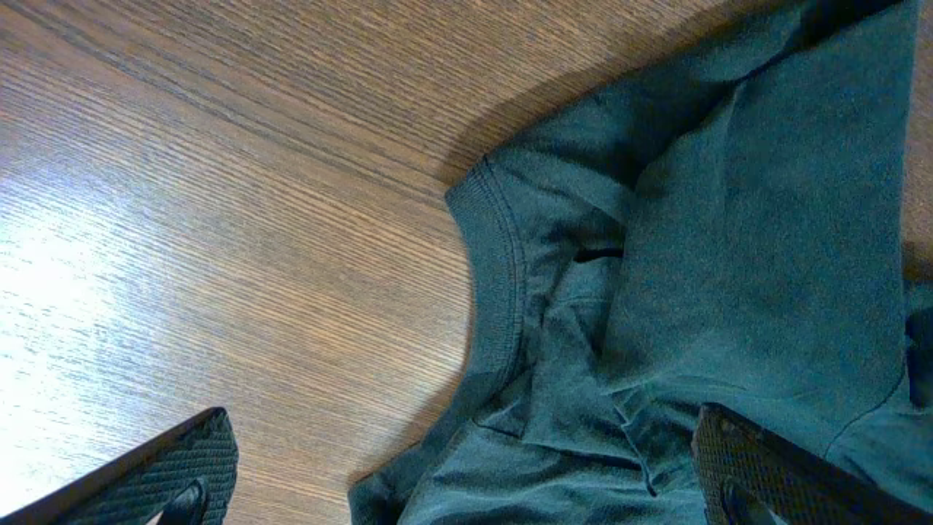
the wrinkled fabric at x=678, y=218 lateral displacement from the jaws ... 8.3 centimetres right
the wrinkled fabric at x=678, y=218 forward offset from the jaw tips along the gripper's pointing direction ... 10.4 centimetres
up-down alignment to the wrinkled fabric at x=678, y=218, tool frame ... 0.6 centimetres up
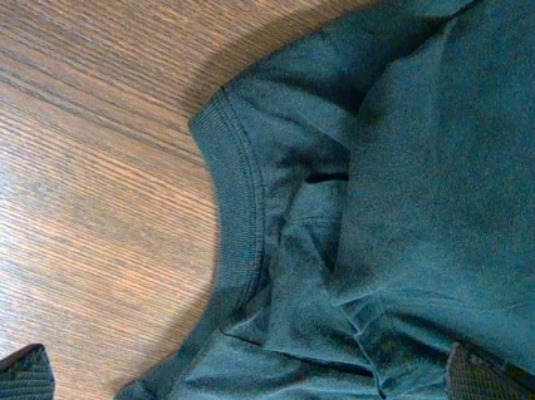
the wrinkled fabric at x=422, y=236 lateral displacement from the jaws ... 8.1 centimetres right
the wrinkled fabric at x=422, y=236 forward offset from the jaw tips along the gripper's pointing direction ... 10.0 centimetres
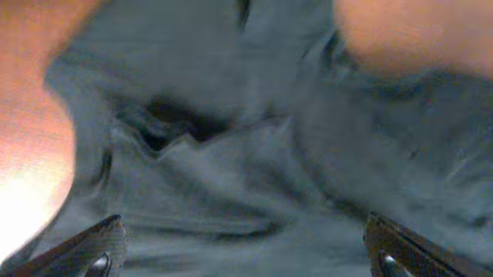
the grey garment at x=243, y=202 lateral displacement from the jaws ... 0.3 centimetres left
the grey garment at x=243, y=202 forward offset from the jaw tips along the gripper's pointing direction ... 13.0 centimetres
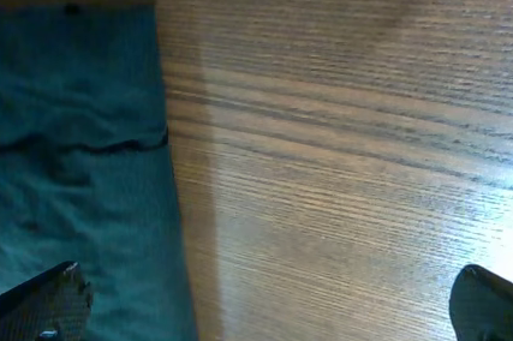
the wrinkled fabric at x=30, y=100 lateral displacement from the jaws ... 11.7 centimetres left
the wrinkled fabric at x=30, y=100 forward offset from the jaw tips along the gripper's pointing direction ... 10.8 centimetres
